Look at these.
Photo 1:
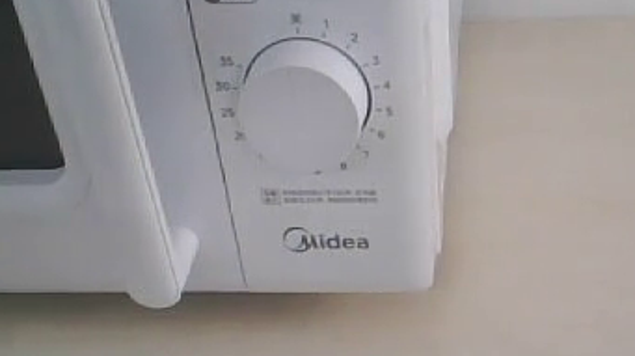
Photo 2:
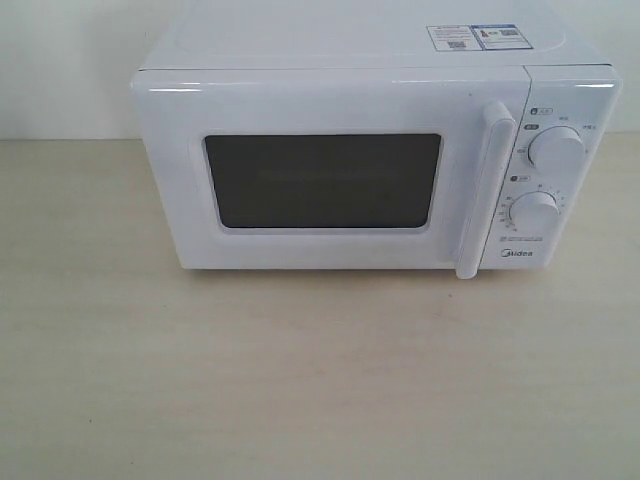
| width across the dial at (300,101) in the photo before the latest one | 43 mm |
